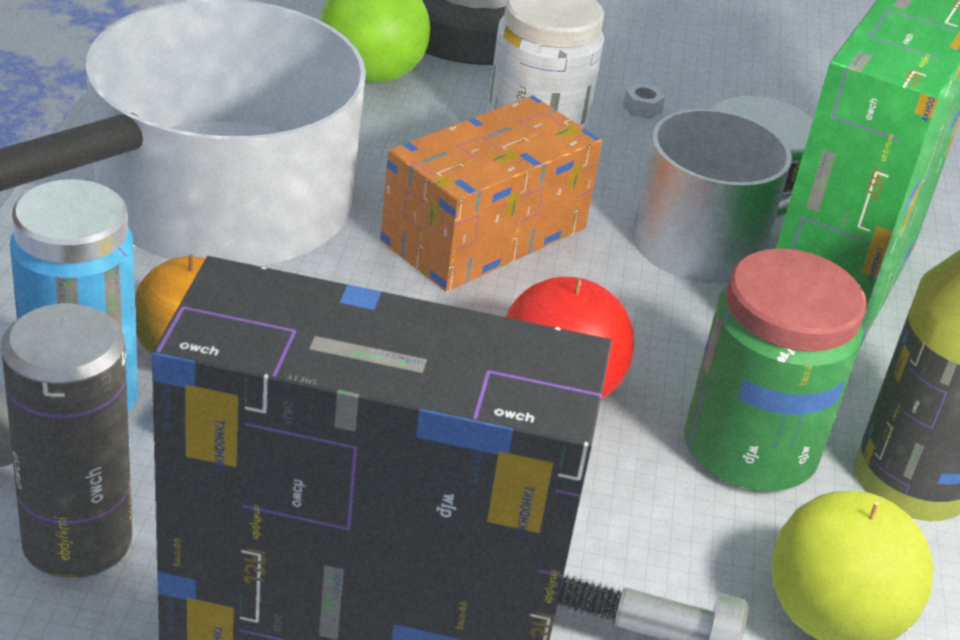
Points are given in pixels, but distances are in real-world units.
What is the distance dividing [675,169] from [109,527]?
41.8cm

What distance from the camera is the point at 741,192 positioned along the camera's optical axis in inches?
37.58

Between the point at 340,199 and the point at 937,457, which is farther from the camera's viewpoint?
the point at 340,199

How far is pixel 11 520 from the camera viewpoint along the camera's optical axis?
77.4 centimetres

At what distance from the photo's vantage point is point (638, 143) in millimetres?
1121

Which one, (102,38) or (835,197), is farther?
(102,38)

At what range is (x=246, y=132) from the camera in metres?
1.066

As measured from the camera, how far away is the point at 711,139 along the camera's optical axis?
40.56 inches

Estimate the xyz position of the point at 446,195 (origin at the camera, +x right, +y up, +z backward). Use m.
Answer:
(-0.020, 0.074, -0.921)

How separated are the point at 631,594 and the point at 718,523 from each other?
0.103 metres

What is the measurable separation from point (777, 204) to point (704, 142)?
0.075m

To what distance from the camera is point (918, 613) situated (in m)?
0.743

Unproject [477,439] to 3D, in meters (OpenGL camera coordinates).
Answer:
(-0.001, -0.042, -0.548)

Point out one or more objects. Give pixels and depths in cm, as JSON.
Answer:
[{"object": "box", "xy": [878, 144], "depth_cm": 83.8}, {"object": "jar", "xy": [549, 55], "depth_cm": 102.6}]

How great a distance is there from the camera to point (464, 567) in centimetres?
58.8

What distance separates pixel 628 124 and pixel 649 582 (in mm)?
447

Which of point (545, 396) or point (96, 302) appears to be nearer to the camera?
point (545, 396)

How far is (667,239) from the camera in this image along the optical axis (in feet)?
3.243
